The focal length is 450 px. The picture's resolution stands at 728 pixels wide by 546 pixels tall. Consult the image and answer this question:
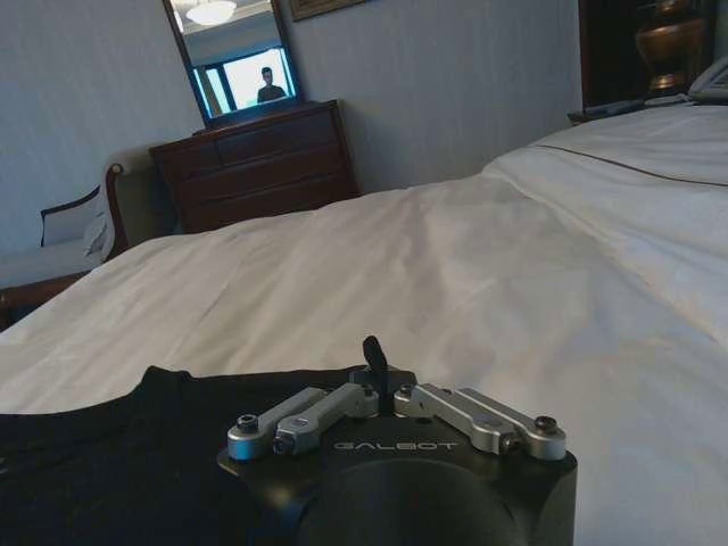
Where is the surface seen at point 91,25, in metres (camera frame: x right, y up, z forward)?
(-1.722, 1.617, 2.838)

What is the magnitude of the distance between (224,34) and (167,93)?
558 millimetres

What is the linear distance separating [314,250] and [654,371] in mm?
616

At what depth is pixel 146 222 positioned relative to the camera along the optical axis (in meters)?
2.808

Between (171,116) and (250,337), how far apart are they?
294.1 cm

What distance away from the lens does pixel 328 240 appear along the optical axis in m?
0.908

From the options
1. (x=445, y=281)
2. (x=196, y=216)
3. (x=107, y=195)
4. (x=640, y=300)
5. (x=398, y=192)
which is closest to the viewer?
(x=640, y=300)

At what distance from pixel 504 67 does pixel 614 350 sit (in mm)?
2964

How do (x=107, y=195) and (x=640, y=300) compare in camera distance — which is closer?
(x=640, y=300)

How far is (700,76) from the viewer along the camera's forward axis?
151.4 centimetres

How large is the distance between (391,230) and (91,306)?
0.651m

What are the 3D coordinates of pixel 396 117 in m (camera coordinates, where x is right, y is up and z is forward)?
(0.254, 1.081, 3.026)

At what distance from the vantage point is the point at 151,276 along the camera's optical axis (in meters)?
0.981

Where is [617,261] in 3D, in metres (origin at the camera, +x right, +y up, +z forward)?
(0.326, 0.020, 0.560)

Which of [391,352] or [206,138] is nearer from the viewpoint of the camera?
[391,352]

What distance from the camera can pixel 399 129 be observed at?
3.055m

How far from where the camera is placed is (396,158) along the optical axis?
3.129 m

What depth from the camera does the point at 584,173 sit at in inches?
29.89

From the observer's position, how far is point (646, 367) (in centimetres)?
37.7

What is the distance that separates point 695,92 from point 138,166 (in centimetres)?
265.4

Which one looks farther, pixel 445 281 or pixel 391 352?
pixel 445 281

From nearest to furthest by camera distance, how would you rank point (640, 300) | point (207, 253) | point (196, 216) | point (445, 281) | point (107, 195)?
point (640, 300)
point (445, 281)
point (207, 253)
point (107, 195)
point (196, 216)

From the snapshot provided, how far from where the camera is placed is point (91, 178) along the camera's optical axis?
3208mm
